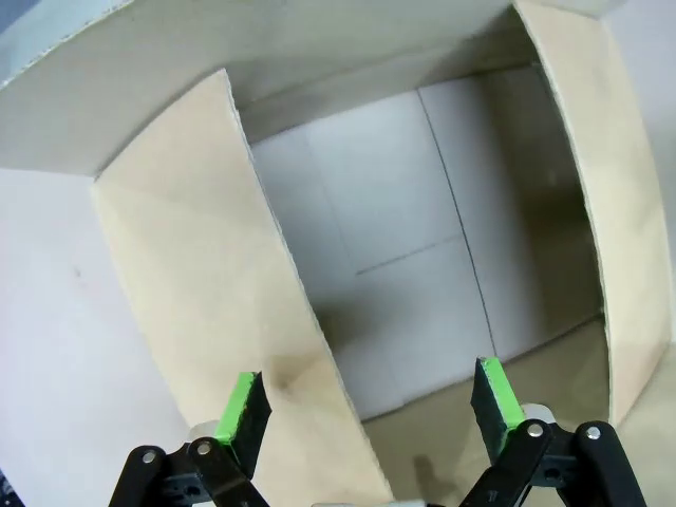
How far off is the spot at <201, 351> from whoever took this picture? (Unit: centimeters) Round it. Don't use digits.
eighteen centimetres
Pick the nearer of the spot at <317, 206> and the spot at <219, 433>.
the spot at <219, 433>
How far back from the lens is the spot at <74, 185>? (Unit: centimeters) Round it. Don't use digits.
twenty-seven centimetres
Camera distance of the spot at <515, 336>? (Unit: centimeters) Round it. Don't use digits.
thirty-two centimetres
